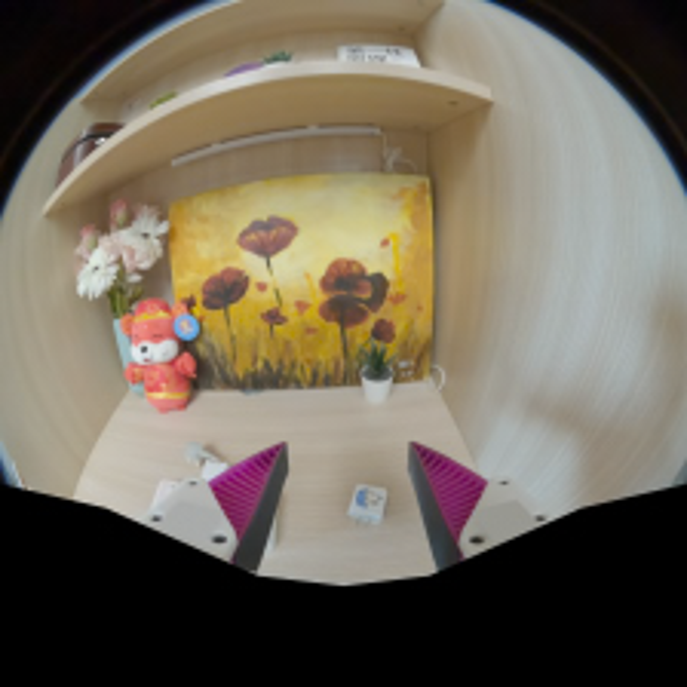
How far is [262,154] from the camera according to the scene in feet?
1.317

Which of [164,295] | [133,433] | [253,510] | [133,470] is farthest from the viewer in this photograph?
[164,295]

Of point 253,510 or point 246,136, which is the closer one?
point 253,510

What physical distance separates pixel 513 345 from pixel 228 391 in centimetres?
51.8

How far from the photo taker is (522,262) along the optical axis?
229mm

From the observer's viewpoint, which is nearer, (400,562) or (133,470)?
(400,562)

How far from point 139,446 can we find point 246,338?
321 millimetres

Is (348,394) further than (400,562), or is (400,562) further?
(348,394)

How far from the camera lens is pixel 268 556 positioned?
0.241 meters

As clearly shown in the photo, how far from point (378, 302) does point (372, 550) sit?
0.396 meters

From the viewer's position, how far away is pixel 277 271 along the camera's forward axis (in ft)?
1.471

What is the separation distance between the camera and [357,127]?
14.36 inches

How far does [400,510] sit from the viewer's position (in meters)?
0.300

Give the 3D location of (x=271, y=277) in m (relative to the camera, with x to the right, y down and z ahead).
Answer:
(-0.128, -0.114, 0.452)

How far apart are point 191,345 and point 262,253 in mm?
237

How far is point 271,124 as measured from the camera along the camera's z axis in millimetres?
318

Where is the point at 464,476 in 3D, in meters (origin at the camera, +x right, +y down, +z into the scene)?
(0.055, 0.062, 0.103)

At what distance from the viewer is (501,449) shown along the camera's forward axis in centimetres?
28.0

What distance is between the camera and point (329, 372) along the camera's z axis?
515mm

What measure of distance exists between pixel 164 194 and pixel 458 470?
2.139ft

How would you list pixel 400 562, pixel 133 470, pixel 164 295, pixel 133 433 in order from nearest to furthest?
pixel 400 562, pixel 133 470, pixel 133 433, pixel 164 295

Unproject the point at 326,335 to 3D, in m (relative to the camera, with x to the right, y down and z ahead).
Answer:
(-0.032, -0.012, 0.490)

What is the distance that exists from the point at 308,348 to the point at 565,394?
41.9cm
